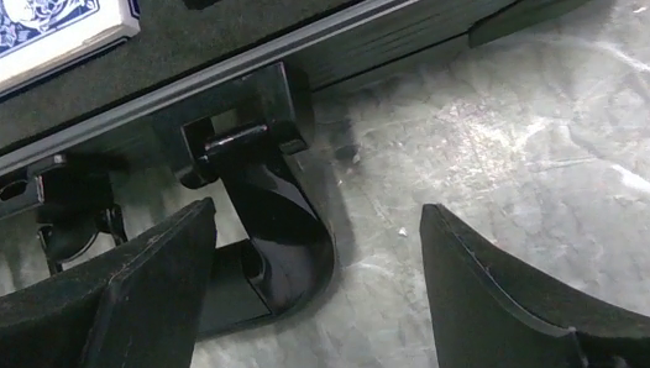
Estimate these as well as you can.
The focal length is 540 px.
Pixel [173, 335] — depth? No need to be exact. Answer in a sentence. In camera coordinates, pixel [173, 335] has a depth of 5 inches.
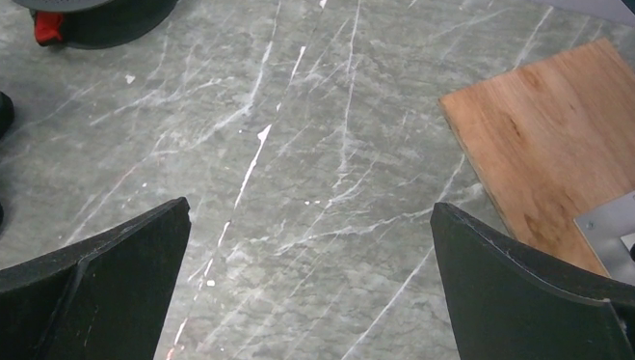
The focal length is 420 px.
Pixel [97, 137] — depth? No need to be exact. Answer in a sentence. In camera coordinates, pixel [97, 137] has a depth of 18 inches.
